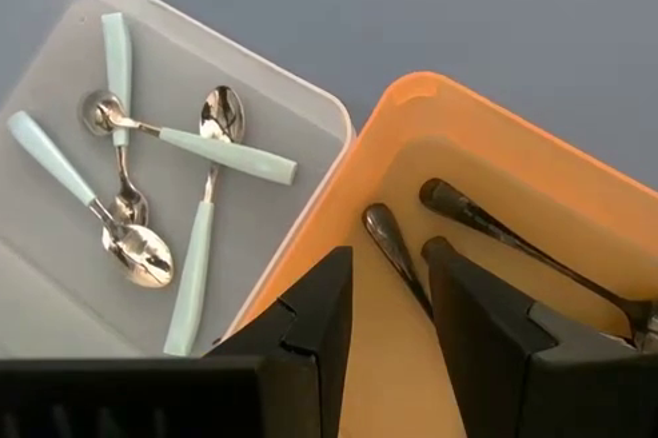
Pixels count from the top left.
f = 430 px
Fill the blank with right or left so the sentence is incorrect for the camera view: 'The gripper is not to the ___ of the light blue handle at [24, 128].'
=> right
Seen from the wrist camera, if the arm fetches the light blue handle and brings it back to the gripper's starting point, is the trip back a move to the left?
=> no
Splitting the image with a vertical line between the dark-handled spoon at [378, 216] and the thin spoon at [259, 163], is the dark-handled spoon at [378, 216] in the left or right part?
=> right
